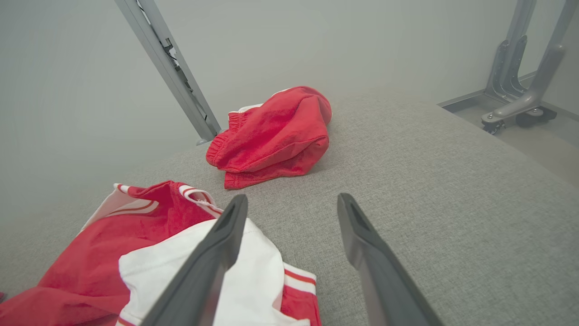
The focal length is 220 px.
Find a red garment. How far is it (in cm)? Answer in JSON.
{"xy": [272, 145], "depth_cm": 22.7}
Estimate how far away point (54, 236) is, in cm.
28.8
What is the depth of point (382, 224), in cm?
18.3
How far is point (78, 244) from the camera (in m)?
0.188
